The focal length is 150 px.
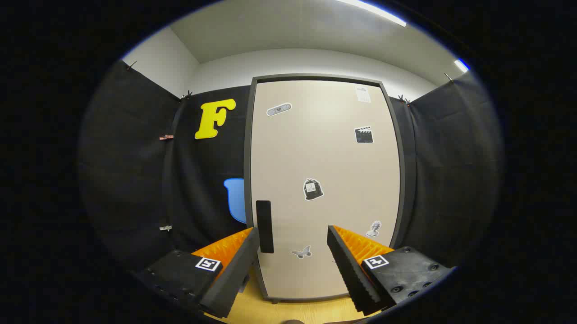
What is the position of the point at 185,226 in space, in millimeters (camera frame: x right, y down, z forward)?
(-691, 437, 708)

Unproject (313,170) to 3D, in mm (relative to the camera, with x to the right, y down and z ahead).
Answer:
(47, 6, 309)

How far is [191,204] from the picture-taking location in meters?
0.74

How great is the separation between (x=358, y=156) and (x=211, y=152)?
820 mm

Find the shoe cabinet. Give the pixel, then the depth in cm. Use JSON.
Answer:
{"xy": [324, 180], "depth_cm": 30.5}

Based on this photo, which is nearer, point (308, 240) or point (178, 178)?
point (308, 240)

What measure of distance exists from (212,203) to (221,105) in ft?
2.44

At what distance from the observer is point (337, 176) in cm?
30.5

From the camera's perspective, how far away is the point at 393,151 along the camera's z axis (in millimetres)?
296

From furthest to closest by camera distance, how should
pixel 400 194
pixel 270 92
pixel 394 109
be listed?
pixel 394 109 → pixel 270 92 → pixel 400 194

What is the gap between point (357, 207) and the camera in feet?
0.97

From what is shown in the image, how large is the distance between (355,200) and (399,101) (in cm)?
123.8

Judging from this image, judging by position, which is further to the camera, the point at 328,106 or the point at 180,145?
the point at 180,145

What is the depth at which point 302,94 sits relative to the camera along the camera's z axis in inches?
12.99

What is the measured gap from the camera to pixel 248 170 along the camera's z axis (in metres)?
0.32

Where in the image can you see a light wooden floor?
(288, 310)

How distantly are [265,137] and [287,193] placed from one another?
149 millimetres

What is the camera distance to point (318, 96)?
0.33 m

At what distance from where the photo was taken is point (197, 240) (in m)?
0.71

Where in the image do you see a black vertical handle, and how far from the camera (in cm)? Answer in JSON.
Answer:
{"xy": [264, 226], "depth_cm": 29.9}
